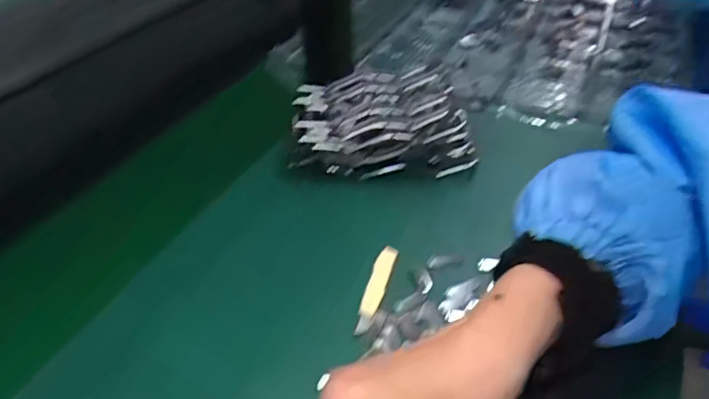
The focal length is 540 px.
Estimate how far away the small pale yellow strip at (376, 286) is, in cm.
41.8
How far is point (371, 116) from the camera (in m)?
0.512
